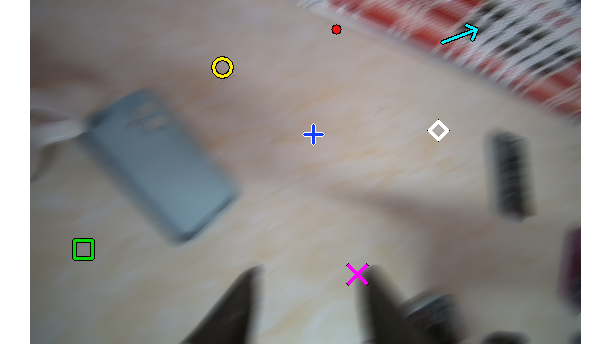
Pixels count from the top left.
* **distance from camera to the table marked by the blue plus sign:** 26.5 cm
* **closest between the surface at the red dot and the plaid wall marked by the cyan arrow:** the surface at the red dot
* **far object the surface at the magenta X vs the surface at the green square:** the surface at the magenta X
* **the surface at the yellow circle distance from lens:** 24.6 cm
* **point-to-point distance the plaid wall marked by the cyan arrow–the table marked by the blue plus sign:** 41.2 cm
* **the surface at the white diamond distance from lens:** 34.0 cm
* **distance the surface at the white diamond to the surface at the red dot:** 23.7 cm
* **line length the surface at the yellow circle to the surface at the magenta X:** 29.6 cm
